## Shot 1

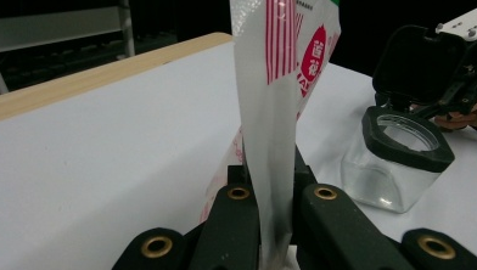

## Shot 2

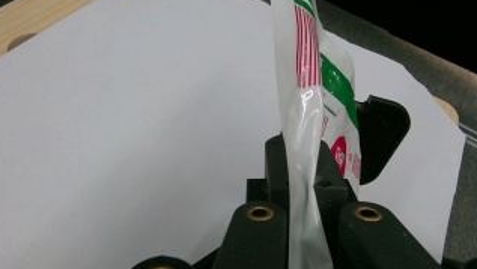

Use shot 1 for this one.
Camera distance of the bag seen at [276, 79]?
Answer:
Maybe 65 mm.
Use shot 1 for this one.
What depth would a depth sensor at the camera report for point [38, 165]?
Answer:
265 mm, roughly.
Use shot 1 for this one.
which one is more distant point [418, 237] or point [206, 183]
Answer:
Point [206, 183] is farther.
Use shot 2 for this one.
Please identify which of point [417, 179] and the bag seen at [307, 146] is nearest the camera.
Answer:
The closer one is the bag seen at [307, 146].
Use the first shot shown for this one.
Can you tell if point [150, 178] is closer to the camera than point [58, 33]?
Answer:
yes
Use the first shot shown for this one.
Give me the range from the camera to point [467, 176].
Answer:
The camera is 337 mm from point [467, 176].
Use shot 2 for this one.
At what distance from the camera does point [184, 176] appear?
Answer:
About 323 mm from the camera.
